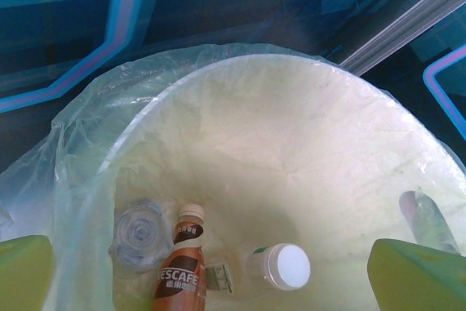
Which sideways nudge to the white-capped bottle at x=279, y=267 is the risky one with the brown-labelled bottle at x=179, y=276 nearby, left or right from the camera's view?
left
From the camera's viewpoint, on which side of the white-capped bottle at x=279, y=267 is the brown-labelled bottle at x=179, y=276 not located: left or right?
right
